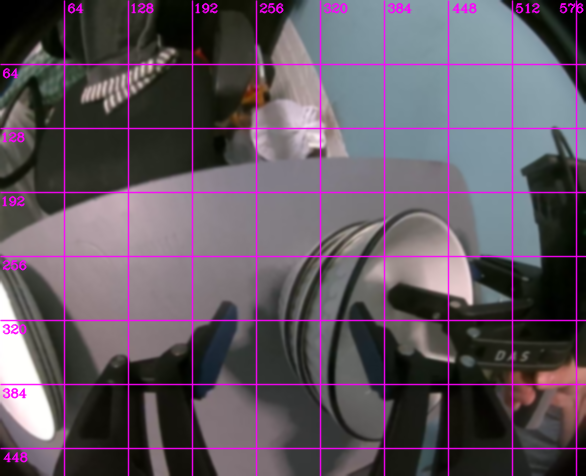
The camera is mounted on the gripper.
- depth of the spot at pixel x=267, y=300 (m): 0.159
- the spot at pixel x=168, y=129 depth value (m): 0.335
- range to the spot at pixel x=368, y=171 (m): 0.195
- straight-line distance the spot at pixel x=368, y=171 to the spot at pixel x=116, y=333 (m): 0.253
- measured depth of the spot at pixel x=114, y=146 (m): 0.299
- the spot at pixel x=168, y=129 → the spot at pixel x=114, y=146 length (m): 0.118
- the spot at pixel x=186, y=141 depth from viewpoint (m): 0.348
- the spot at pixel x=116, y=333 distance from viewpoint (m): 0.119
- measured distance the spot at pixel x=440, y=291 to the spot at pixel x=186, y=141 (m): 0.430
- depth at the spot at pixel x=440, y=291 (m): 0.121
